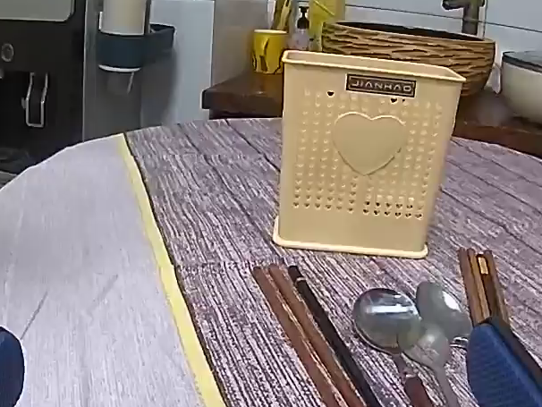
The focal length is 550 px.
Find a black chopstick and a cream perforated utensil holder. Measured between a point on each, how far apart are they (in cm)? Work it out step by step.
Black chopstick: pixel (303, 288), depth ≈ 38.4 cm
Cream perforated utensil holder: pixel (368, 127), depth ≈ 41.1 cm
Gap across the image ≈ 12.8 cm
Depth gap = 41.1 - 38.4 = 2.7 cm
Total distance = √(gap across the image² + depth gap²) = √(12.8² + 2.7²) = 13.1 cm
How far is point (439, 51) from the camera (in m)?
0.98
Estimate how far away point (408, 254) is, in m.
0.44
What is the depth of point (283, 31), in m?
1.40
